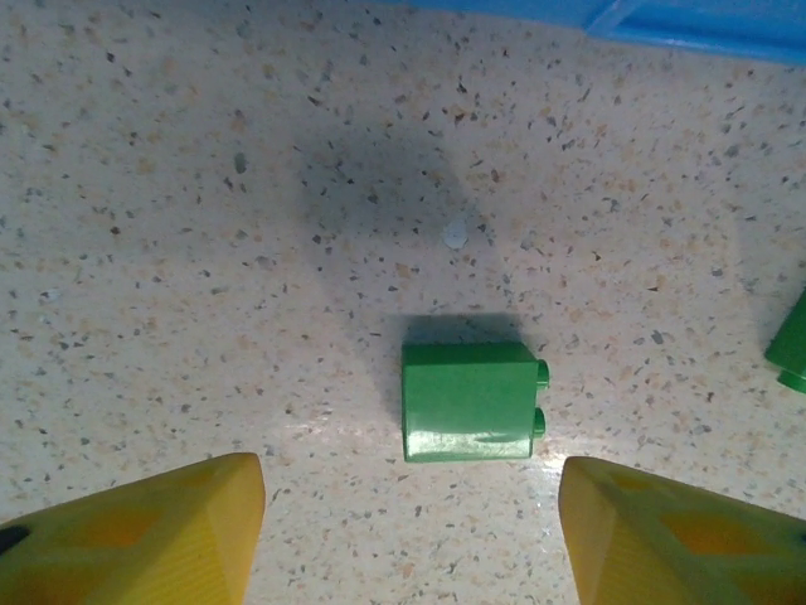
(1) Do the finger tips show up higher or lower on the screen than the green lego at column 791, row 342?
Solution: Lower
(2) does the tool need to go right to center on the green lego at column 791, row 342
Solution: Yep
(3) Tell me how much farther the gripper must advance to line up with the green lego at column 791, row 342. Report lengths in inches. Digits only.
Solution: 2.5
